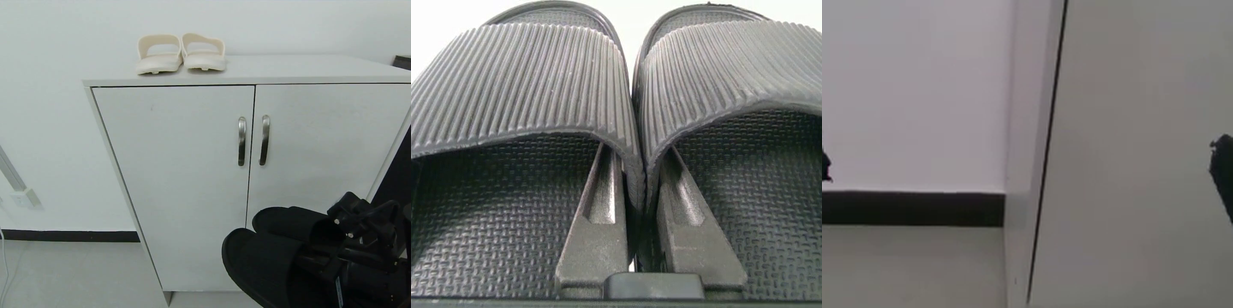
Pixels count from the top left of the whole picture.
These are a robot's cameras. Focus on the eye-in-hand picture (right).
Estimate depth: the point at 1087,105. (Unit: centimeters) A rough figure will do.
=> 34 cm.
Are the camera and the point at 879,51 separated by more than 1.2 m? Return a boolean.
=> False
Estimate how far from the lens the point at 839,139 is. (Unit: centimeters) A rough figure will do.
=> 58 cm.
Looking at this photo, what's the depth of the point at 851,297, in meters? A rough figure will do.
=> 0.58 m.
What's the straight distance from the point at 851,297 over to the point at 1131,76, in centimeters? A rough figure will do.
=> 42 cm.
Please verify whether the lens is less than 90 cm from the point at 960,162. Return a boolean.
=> True
